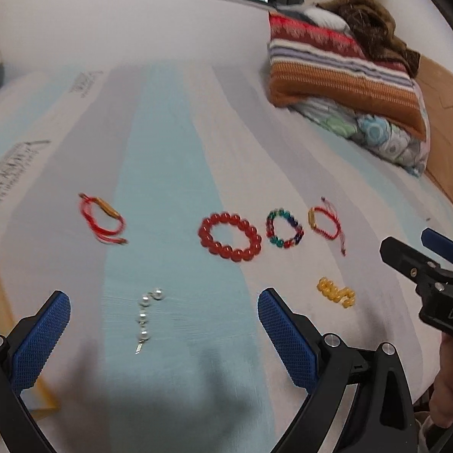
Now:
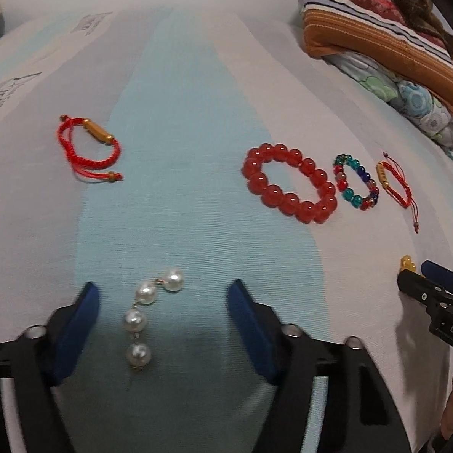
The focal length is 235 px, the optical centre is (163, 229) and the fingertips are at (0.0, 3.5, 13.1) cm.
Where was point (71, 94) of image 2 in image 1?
[82, 168]
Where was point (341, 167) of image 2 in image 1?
[272, 220]
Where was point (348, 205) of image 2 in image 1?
[273, 247]
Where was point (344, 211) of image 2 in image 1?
[267, 251]
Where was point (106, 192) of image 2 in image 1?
[119, 252]
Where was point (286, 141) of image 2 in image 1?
[232, 206]
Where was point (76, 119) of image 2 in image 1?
[92, 198]
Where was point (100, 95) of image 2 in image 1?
[104, 174]
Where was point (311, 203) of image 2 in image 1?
[240, 250]
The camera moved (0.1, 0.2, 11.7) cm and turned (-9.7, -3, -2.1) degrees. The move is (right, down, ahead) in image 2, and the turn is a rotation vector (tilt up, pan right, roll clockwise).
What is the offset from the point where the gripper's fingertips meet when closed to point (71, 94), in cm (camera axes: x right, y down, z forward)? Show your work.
Same point in image 1: (82, 168)
Lens distortion: too large to triangulate
Estimated depth ≈ 23.7 cm
Right of the camera ≈ -11.2 cm
Down from the camera ≈ -16.6 cm
Offset = (right, down, depth) − fingertips = (-11.2, -16.6, 23.7) − (0.0, 3.5, 13.1) = (-11.2, -20.1, 10.6) cm
Between the fingers? no
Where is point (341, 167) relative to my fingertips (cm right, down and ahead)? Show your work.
Same point in image 1: (272, 220)
Lens distortion: too large to triangulate
Estimated depth ≈ 16.1 cm
Right of the camera ≈ 16.2 cm
Down from the camera ≈ -5.6 cm
Offset = (right, down, depth) − fingertips = (16.2, -5.6, 16.1) − (0.0, 3.5, 13.1) = (16.2, -9.1, 3.0) cm
Between the fingers? no
